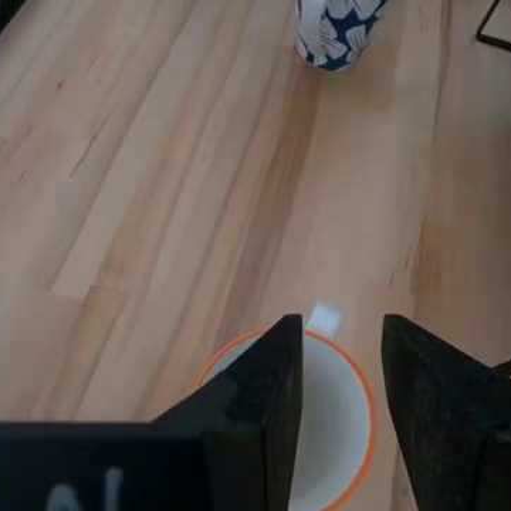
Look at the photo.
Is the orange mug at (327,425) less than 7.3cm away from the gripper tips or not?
Nope.
